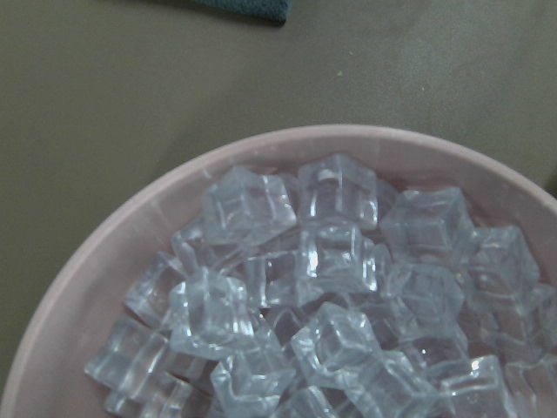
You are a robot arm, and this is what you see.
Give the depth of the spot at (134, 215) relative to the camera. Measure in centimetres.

approximately 12.3 centimetres

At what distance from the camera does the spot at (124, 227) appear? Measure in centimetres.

approximately 12.4 centimetres

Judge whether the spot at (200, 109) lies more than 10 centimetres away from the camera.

yes

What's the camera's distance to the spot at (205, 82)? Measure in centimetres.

approximately 22.0 centimetres

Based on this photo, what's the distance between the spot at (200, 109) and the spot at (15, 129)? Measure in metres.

approximately 0.101 metres

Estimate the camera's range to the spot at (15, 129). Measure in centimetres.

approximately 21.7 centimetres

